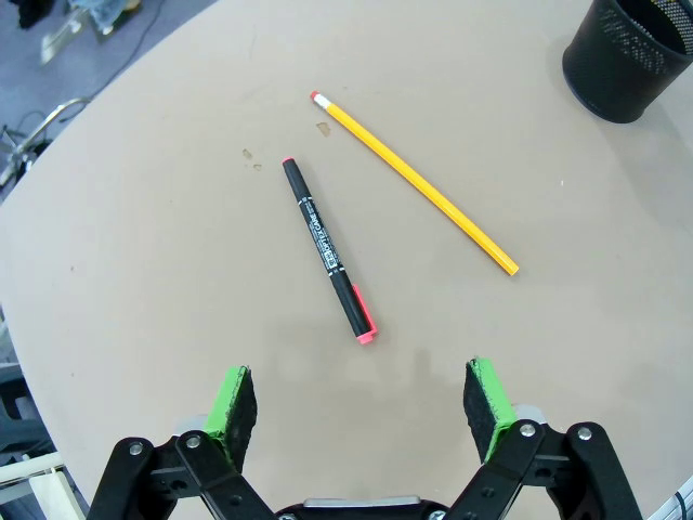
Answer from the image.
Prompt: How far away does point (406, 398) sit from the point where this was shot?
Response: 23.9 cm.

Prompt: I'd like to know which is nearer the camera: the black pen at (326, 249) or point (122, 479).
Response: Point (122, 479).

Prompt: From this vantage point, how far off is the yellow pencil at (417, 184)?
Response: 24.8 cm.

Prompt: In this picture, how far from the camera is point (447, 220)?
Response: 24.8 cm.

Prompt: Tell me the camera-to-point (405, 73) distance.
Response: 26.4 cm.

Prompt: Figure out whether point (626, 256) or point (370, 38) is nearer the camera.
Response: Point (626, 256).

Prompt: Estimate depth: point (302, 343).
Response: 25.3 cm.

